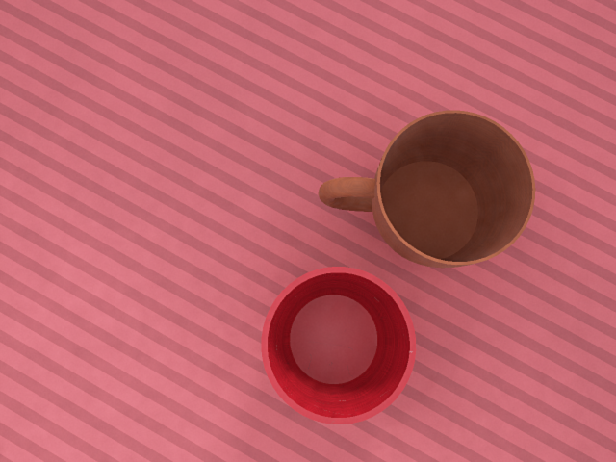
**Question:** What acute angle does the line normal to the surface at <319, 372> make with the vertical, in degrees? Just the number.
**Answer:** 0

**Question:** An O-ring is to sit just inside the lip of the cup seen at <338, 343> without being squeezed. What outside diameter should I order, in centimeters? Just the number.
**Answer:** 6.7

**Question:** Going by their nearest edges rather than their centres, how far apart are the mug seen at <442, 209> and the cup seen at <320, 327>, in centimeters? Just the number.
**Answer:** 1.9

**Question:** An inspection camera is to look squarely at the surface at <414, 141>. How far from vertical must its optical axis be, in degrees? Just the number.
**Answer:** 84

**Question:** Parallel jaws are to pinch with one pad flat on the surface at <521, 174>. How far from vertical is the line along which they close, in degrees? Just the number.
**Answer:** 89

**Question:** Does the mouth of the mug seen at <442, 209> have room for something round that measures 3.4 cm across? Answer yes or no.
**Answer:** Yes.

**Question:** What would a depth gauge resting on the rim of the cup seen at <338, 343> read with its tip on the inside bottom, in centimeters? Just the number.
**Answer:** 4.8

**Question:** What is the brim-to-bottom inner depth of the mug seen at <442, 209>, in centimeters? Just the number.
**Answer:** 6.3

